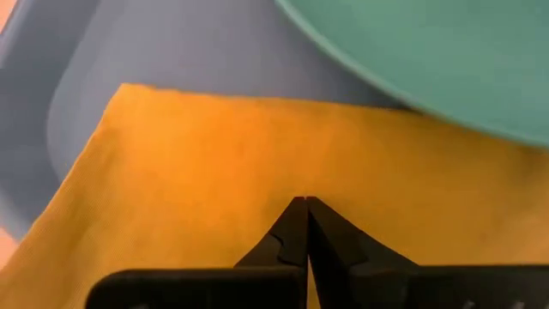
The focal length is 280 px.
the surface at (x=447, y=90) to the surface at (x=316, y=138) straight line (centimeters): 5.0
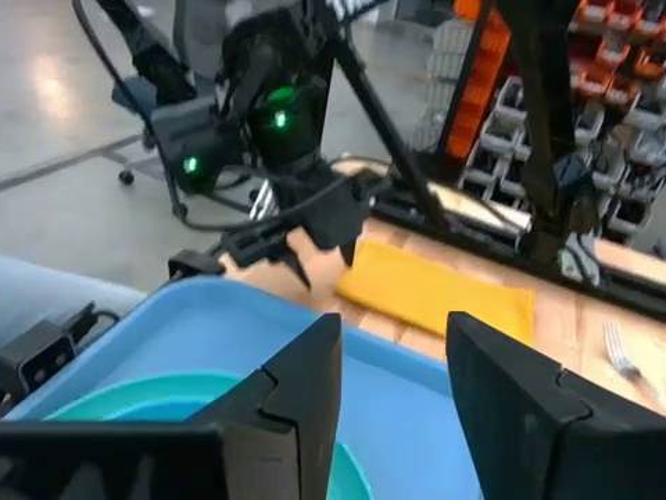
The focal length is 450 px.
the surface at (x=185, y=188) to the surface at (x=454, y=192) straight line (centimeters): 49.3
